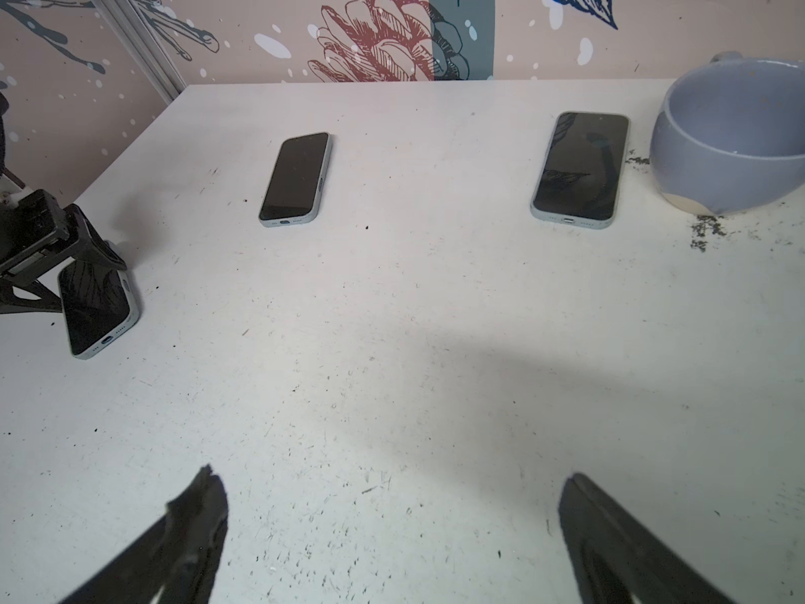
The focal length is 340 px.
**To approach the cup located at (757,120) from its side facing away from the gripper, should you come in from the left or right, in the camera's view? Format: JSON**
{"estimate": "right"}

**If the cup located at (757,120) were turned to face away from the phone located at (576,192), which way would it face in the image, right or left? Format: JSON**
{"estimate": "right"}

